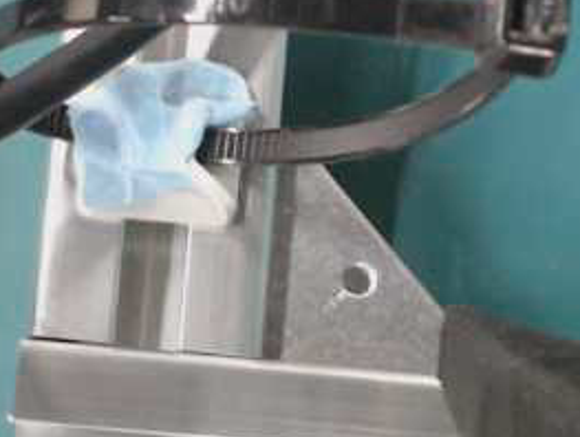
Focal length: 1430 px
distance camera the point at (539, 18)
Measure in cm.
I'd say 12.7 centimeters.
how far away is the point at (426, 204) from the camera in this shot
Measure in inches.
Depth: 8.5 inches.
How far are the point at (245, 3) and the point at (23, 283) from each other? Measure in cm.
Straight line: 7.4 centimeters.
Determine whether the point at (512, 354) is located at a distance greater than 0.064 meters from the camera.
Yes
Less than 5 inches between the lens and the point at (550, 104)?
No
